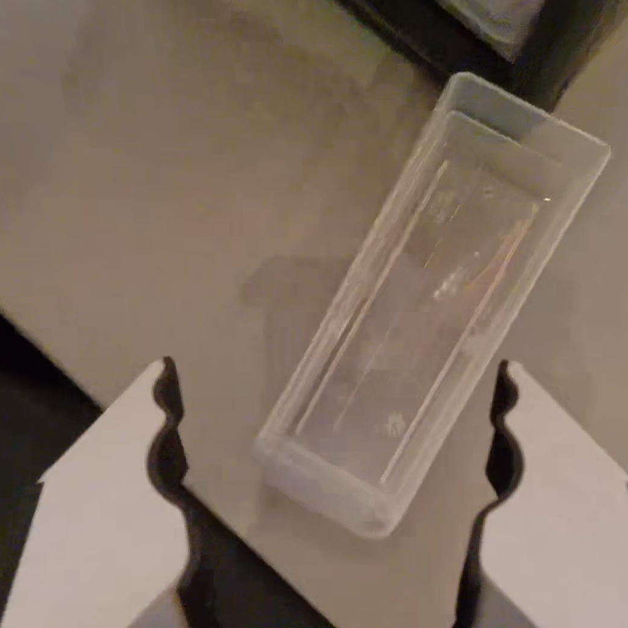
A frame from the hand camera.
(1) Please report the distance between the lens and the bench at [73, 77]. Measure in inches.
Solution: 9.2
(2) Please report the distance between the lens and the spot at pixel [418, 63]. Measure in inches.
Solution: 8.1
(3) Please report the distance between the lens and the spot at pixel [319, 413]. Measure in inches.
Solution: 7.8
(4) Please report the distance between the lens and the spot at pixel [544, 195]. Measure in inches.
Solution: 7.9
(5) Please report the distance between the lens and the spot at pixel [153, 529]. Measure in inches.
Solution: 2.9
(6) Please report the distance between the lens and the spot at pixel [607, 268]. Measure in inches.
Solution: 7.6
